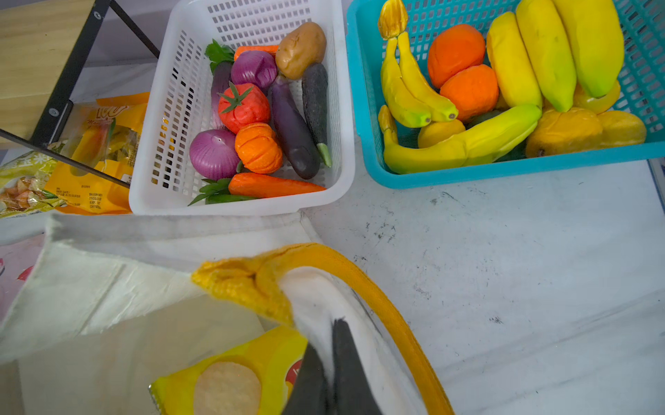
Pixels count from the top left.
- i need the depth for the spot at 396,14
Measure in mm.
- approx. 309 mm
- i need the depth for the spot at 539,386
Measure in mm.
- approx. 244 mm
- i need the depth for the spot at 523,48
Measure in mm.
- approx. 271 mm
